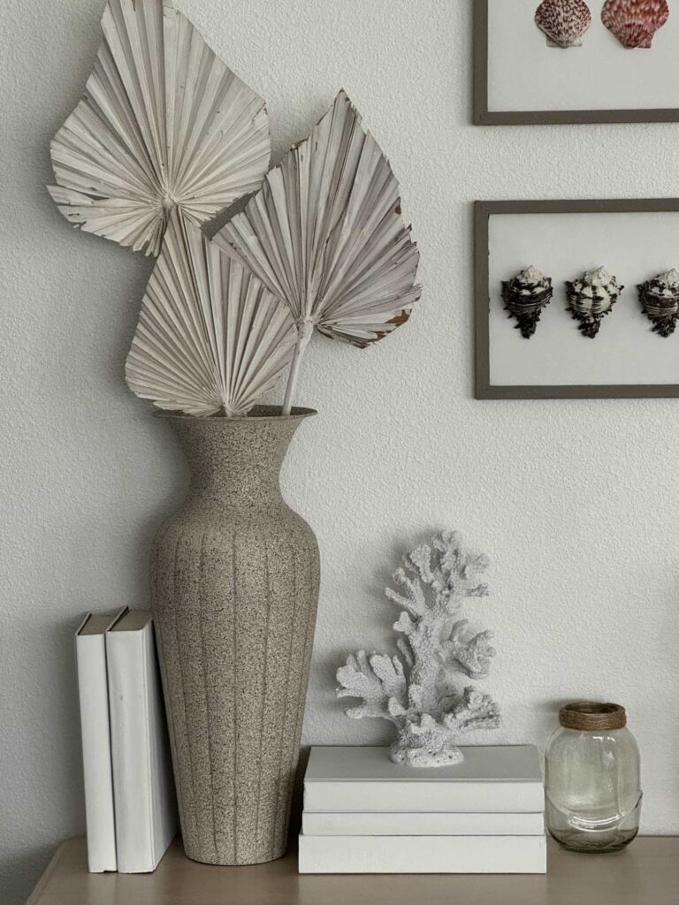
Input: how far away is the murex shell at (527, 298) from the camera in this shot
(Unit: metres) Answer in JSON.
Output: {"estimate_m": 1.474}
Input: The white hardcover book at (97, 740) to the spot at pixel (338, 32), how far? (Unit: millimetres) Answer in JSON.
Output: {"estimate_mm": 679}
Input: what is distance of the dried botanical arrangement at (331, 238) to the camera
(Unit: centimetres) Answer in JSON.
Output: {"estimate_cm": 145.0}
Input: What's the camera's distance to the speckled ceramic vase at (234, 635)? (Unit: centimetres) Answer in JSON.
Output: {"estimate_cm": 140.2}
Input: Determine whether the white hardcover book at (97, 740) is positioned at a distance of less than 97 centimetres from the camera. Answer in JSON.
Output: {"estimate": false}
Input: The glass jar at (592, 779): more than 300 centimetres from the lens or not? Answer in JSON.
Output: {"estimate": false}
